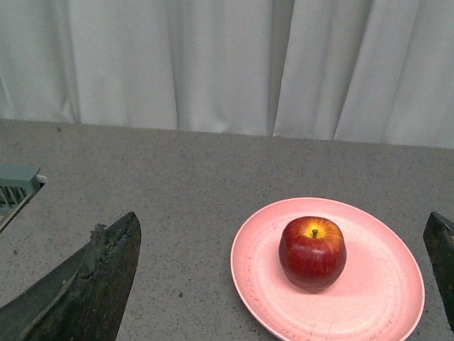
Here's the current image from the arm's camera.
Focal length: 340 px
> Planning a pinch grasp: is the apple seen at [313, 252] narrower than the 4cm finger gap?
no
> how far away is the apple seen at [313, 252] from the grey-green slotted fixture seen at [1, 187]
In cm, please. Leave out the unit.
52.3
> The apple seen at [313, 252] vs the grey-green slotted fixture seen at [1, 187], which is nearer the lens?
apple
